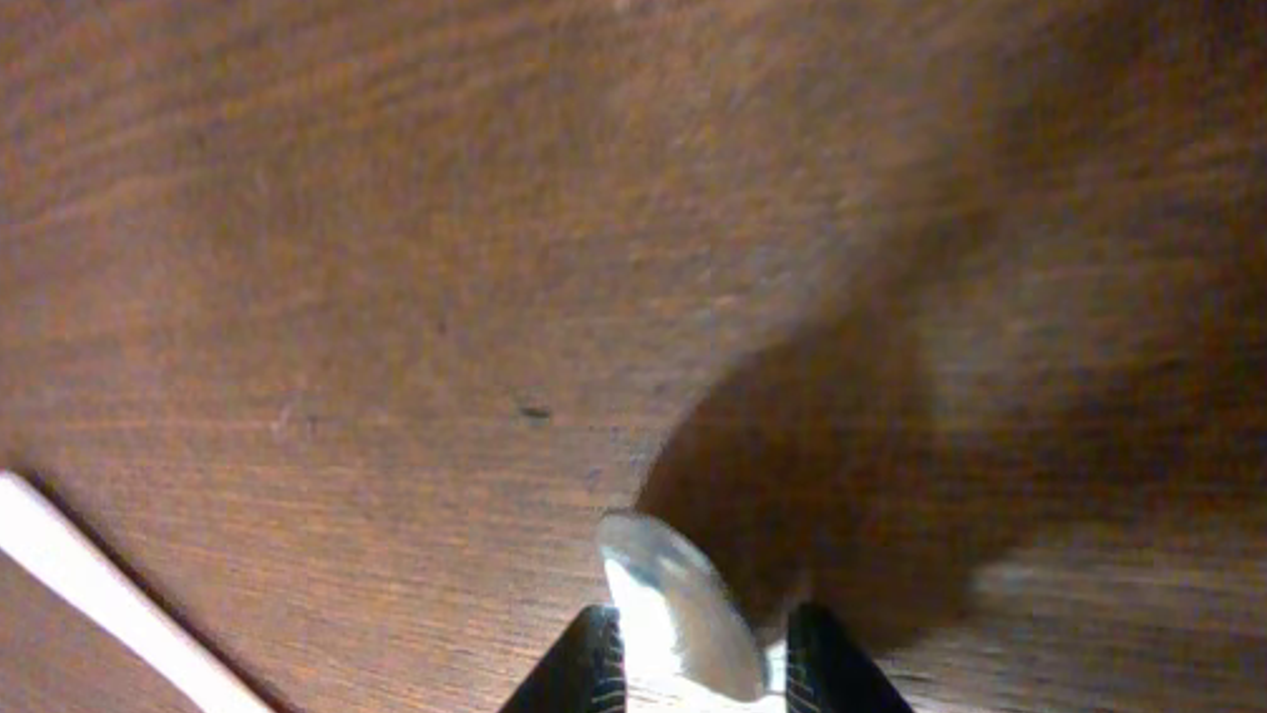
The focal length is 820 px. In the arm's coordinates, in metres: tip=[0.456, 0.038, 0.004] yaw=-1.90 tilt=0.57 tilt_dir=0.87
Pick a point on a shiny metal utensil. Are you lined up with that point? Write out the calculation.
Shiny metal utensil: pixel (673, 595)
Where the gripper would land: (726, 625)
Gap right in the picture ≈ -0.006 m
Gap up in the picture ≈ 0.003 m
Picture right, in the arm's axes = (cos(yaw), sin(yaw)) = (cos(-1.90), sin(-1.90)) = (-0.323, -0.946)
Picture up, in the arm's axes = (-sin(yaw), cos(yaw)) = (0.946, -0.323)
Move = gap right · picture right + gap up · picture up = -0.006 · (-0.323, -0.946) + 0.003 · (0.946, -0.323) = (0.005, 0.005) m
New position = tip + move = (0.456, 0.038) + (0.005, 0.005) = (0.461, 0.043) m
Length of the move = √(0.005² + 0.005²) = 0.007 m
Lined up (within 0.02 m)? 0.007 < 0.02, so yes
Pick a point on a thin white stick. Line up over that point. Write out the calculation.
Thin white stick: pixel (119, 608)
Where the gripper would land: (726, 625)
Gap right in the picture ≈ -0.165 m
Gap up in the picture ≈ -0.052 m (as if seen from straight overhead; perspective puts the point's pixel above the landing spot)
Picture right, in the arm's axes = (cos(yaw), sin(yaw)) = (cos(-1.90), sin(-1.90)) = (-0.323, -0.946)
Picture up, in the arm's axes = (-sin(yaw), cos(yaw)) = (0.946, -0.323)
Move = gap right · picture right + gap up · picture up = -0.165 · (-0.323, -0.946) + (-0.052) · (0.946, -0.323) = (0.004, 0.173) m
New position = tip + move = (0.456, 0.038) + (0.004, 0.173) = (0.460, 0.211) m
Length of the move = √(0.004² + 0.173²) = 0.173 m
Lined up before moving (within 0.02 m)? 0.173 ≥ 0.02, so no
